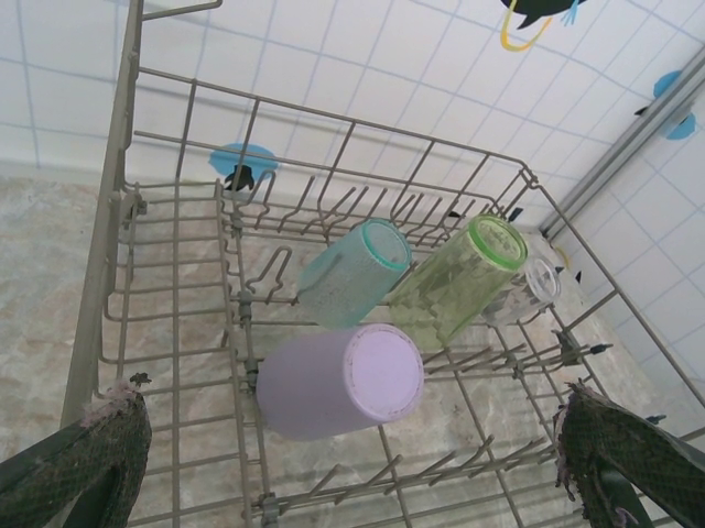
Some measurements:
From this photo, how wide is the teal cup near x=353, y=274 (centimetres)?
6.7 centimetres
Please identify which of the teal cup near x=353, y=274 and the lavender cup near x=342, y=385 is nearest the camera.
the lavender cup
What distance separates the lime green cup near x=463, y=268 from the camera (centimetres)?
39.1 centimetres
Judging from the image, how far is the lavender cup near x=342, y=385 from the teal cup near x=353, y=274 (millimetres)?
136 millimetres
